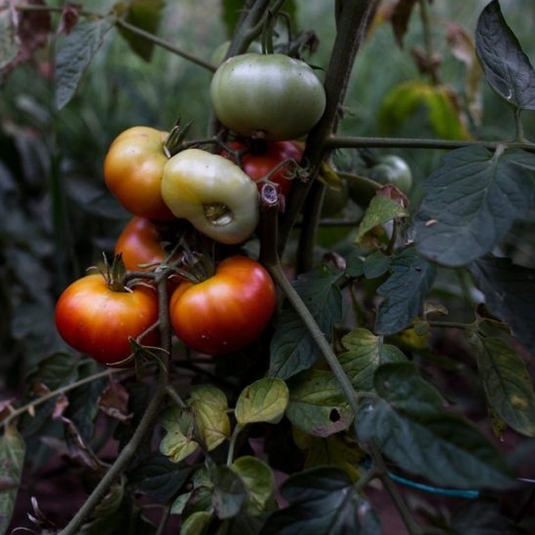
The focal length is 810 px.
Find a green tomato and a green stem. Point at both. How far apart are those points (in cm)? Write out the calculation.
Green tomato: pixel (267, 95), depth ≈ 47.9 cm
Green stem: pixel (451, 145), depth ≈ 48.8 cm
Gap in the image plane ≈ 11.5 cm
Depth gap = 48.8 − 47.9 = 0.9 cm
Straight-line distance = √(gap in the image plane² + depth gap²) = √(11.5² + 0.9²) = 11.5 cm
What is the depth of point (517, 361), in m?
0.47
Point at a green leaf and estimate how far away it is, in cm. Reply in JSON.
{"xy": [429, 433], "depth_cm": 40.1}
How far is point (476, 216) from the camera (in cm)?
43.2
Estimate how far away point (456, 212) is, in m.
0.44
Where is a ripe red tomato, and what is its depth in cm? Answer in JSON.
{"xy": [224, 307], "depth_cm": 47.6}
